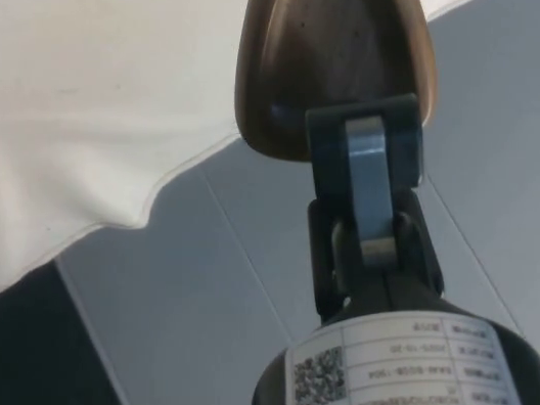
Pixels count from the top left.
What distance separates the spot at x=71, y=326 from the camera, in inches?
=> 36.9
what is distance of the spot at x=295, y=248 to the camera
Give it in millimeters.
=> 966
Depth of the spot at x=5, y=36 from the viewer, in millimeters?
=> 314
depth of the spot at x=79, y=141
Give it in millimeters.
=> 455
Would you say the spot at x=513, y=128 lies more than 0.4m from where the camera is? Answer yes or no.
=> Yes.
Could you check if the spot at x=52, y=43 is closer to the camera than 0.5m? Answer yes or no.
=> Yes.
